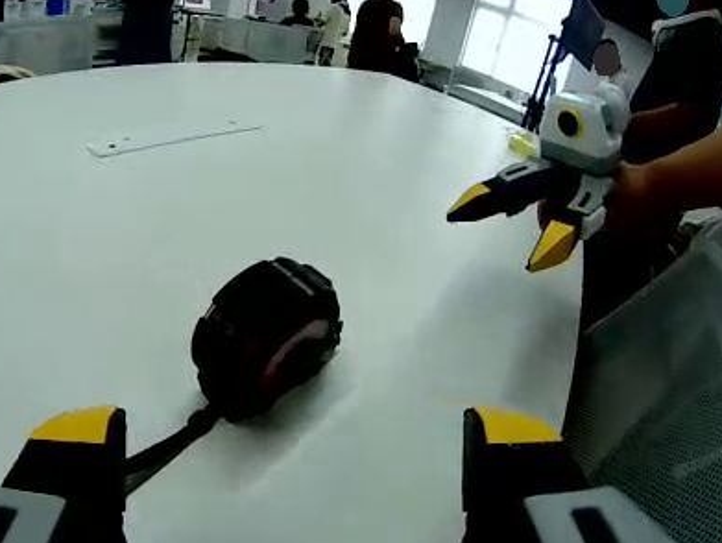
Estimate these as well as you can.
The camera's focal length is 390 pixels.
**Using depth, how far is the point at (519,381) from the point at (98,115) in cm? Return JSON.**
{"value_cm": 70.3}

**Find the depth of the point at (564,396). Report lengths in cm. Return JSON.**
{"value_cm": 30.0}

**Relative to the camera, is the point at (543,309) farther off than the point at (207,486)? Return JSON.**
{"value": true}

